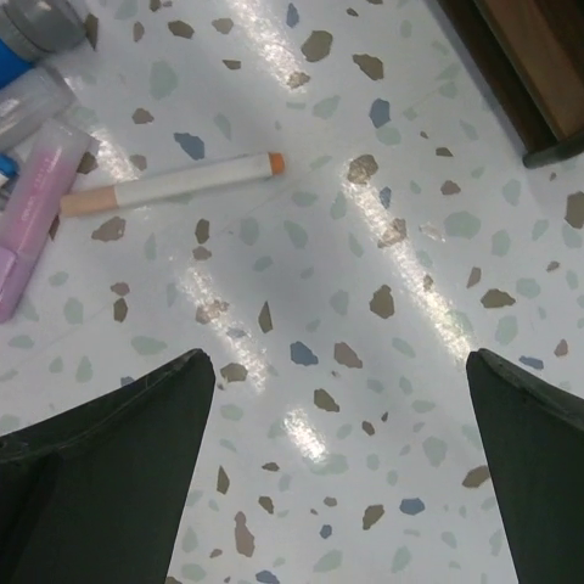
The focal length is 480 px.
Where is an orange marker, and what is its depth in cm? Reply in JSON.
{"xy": [253, 167], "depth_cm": 26.0}
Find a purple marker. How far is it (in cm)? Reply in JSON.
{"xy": [1, 274], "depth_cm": 25.5}
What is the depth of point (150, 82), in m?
0.260
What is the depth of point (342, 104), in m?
0.267
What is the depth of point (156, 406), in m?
0.104
